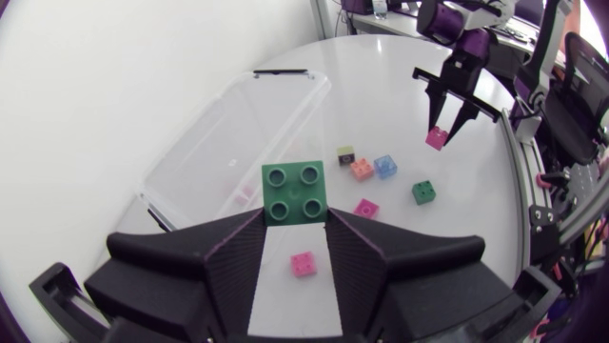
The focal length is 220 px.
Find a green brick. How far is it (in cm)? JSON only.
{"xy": [292, 193], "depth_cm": 10.5}
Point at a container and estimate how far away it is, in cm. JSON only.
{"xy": [206, 151], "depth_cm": 34.5}
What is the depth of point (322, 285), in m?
0.266
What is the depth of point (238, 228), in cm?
6.6
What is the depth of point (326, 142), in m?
0.452
